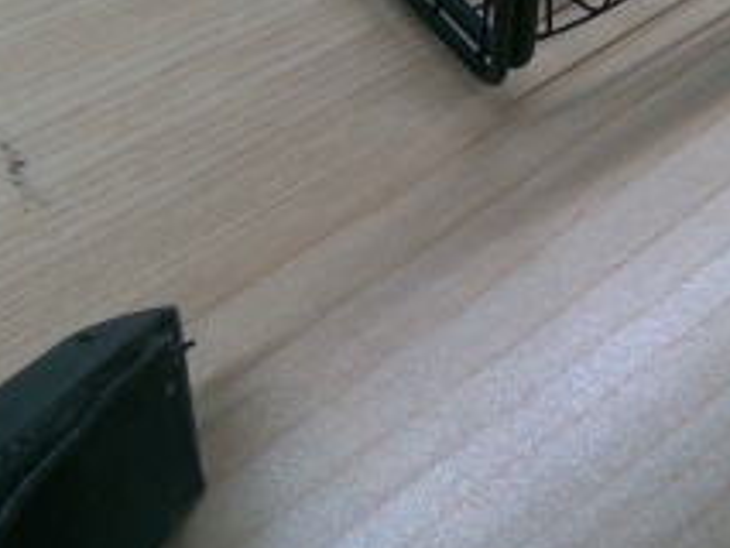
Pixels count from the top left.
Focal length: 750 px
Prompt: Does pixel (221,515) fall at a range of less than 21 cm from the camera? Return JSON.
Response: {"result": true}

